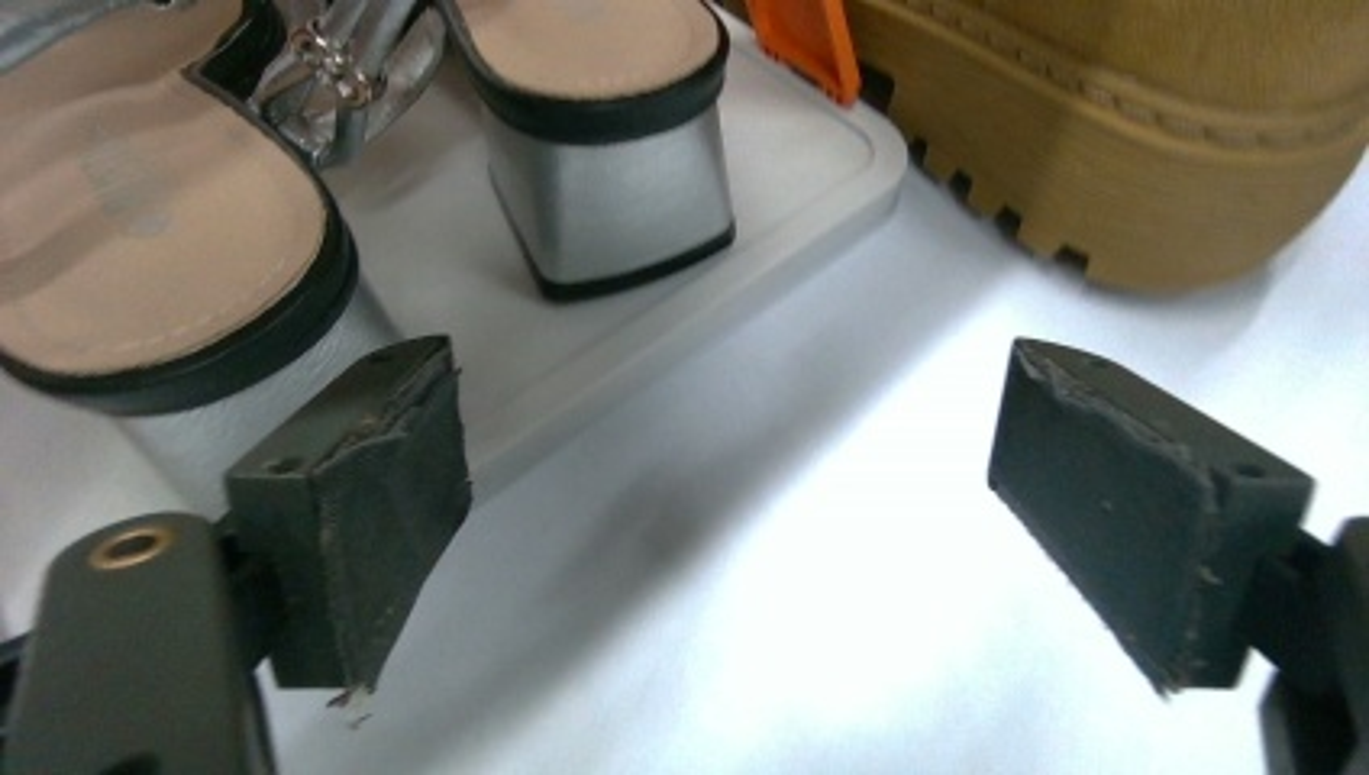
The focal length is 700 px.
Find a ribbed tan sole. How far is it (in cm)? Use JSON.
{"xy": [1147, 185], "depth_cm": 16.0}
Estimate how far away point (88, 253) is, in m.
0.108
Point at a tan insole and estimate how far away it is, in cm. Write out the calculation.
Position in the image: (576, 50)
Edges: (479, 50), (715, 50)
Size in the image = 715 - 479 = 236 px
Actual size ≈ 4.5 cm
Distance = focal length × actual size / size in the image = 700 × 4.5 / 236 = 13.3 cm
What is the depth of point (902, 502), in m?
0.155
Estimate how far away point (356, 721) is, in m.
0.127
